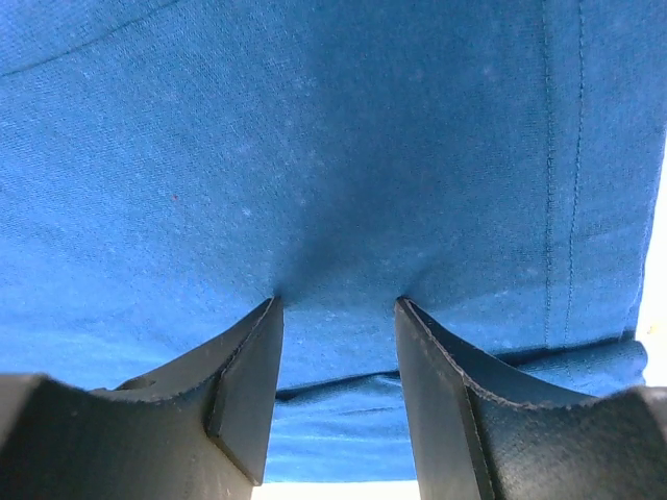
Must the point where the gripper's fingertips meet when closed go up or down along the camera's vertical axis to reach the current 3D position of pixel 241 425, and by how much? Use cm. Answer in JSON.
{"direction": "down", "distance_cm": 1.9}

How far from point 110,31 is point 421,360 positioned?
0.335 feet

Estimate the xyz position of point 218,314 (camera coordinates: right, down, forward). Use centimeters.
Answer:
(-4.8, 2.2, 15.8)

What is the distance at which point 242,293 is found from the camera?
148 mm

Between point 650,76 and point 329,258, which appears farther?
point 329,258

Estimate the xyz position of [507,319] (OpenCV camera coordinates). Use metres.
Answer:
(0.060, 0.023, 0.148)

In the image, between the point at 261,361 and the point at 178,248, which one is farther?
the point at 178,248

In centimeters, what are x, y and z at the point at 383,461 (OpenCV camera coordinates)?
(2.6, 13.2, 26.1)

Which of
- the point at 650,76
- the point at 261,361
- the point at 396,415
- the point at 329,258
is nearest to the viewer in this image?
the point at 650,76

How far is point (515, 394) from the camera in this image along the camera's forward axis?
0.065 metres

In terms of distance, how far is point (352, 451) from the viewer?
0.822ft

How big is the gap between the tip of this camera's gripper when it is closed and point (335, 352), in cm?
3.3

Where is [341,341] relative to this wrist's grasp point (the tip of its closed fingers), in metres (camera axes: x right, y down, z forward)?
(0.001, 0.016, 0.017)

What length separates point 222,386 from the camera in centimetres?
7.6

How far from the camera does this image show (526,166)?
0.103 meters

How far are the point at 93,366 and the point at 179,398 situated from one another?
17.2cm

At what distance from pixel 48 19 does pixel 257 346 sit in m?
0.085

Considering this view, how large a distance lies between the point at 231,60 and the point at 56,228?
87 mm

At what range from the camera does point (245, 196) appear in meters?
0.116

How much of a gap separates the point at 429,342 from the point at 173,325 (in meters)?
0.114

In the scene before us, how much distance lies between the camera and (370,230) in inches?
4.81

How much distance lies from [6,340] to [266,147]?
170 millimetres

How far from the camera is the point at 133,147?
0.350 ft

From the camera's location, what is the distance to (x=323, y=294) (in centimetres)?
14.5

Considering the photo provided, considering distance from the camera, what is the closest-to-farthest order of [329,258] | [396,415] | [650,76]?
1. [650,76]
2. [329,258]
3. [396,415]

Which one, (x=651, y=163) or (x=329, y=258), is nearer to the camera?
(x=651, y=163)

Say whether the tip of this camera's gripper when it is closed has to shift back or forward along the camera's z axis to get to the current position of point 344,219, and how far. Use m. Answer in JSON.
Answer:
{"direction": "back", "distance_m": 0.030}
